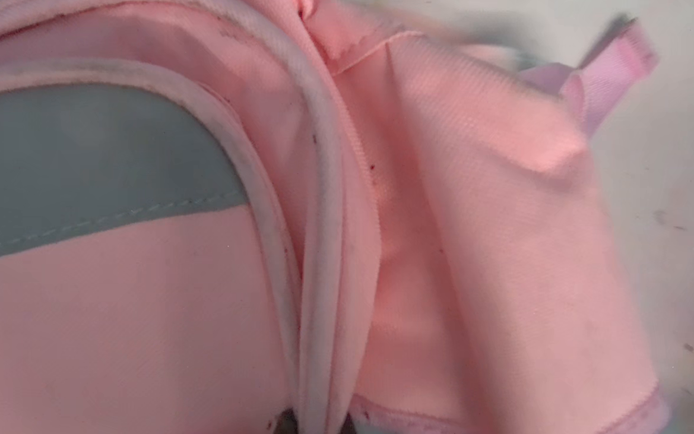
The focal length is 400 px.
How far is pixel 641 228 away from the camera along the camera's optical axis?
21.6cm

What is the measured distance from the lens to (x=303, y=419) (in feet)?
0.294

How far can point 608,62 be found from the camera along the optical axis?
0.694 feet

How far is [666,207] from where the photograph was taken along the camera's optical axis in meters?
0.219

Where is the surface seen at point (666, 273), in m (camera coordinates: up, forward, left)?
(-0.026, 0.220, -0.160)

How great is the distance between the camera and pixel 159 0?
142 mm

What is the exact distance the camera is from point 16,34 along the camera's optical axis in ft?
0.493

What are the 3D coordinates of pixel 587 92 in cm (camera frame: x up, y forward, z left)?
(5.8, 20.9, -11.9)

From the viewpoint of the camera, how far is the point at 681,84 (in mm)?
220

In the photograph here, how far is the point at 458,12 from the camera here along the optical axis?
196 millimetres

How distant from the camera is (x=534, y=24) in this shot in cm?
20.4
